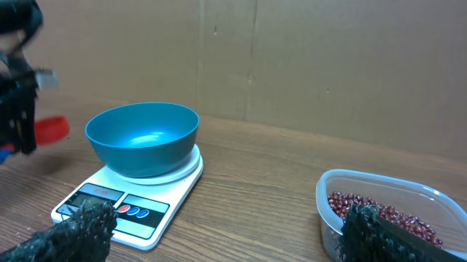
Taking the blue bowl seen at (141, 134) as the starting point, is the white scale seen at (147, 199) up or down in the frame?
Down
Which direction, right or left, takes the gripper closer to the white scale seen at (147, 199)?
Left
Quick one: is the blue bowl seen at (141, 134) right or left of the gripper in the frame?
Left
